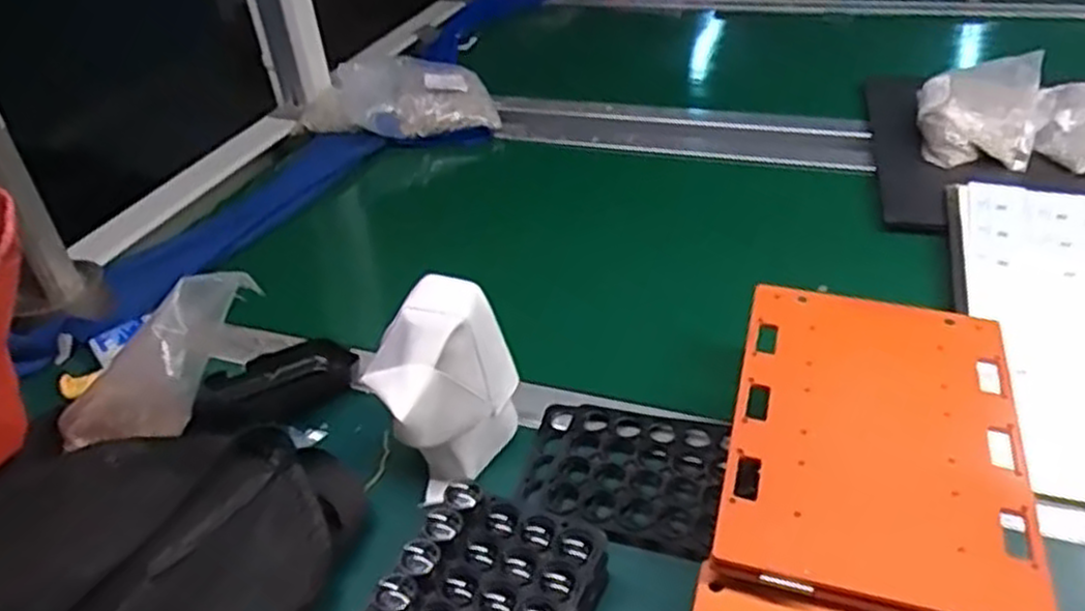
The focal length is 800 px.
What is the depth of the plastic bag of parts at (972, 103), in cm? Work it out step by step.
Edges: (917, 110), (1036, 110)
Real span ≈ 12.5 cm
Span in pixels = 1036 − 917 = 119 px
Depth = focal length × real span ÷ span in pixels = 800 × 12.5 ÷ 119 = 84.0 cm
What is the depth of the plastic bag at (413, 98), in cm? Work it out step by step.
Edges: (301, 116), (499, 115)
Real span ≈ 25.4 cm
Span in pixels = √((499 − 301)² + (116 − 115)²) = 198 px
Depth = focal length × real span ÷ span in pixels = 800 × 25.4 ÷ 198 = 102.6 cm
